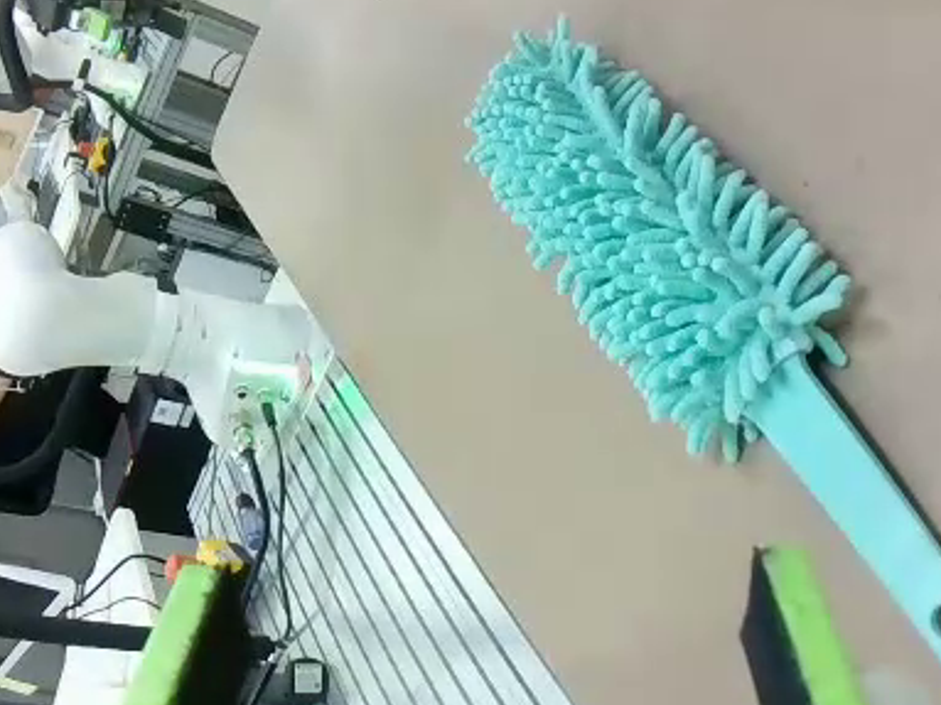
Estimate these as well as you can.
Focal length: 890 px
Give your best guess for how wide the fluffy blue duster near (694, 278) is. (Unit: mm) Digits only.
108
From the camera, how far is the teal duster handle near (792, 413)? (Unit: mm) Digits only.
362
